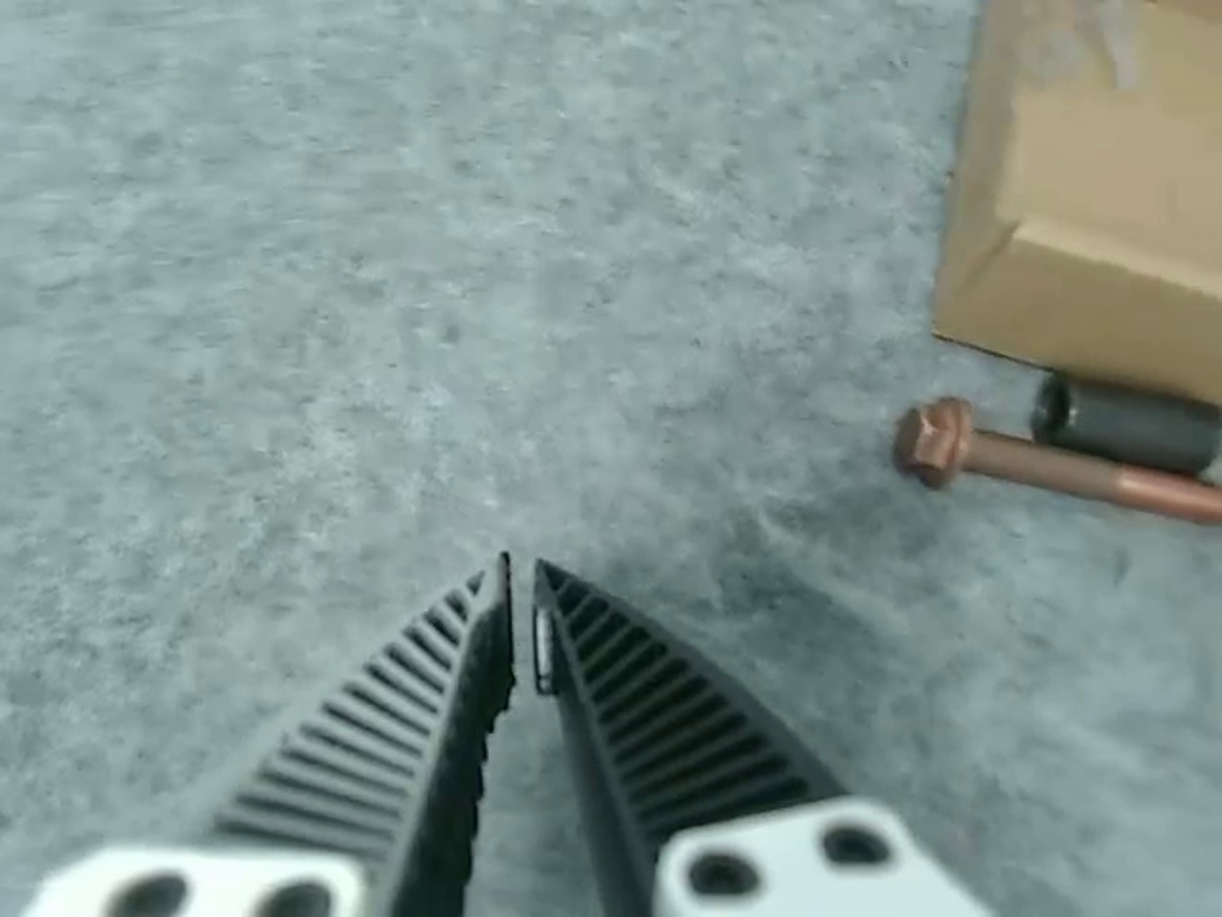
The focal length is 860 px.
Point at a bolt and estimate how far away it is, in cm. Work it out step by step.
Location: (1072, 469)
Opposite edges: (896, 436), (1166, 472)
Apparent size = √((1166 − 896)² + (472 − 436)²) = 272 px
True size ≈ 5.6 cm
Depth = focal length × true size ÷ apparent size = 860 × 5.6 ÷ 272 = 17.7 cm
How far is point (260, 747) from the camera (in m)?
0.091
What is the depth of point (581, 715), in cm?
10.2
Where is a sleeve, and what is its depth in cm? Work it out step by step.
Location: (1127, 425)
Opposite edges: (1120, 460), (1136, 387)
Apparent size = √((1136 − 1120)² + (460 − 387)²) = 75 px
True size ≈ 1.6 cm
Depth = focal length × true size ÷ apparent size = 860 × 1.6 ÷ 75 = 18.3 cm
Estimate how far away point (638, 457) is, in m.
0.186
